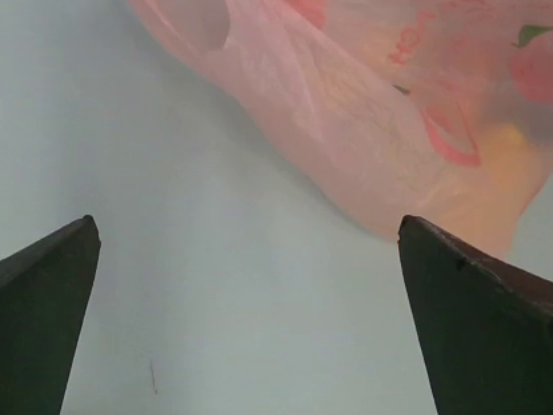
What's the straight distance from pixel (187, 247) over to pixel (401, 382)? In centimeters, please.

20.0 cm

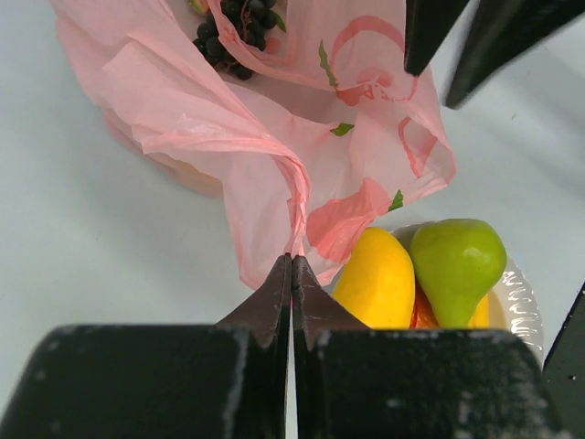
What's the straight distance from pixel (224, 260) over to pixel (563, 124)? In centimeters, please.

41.7 cm

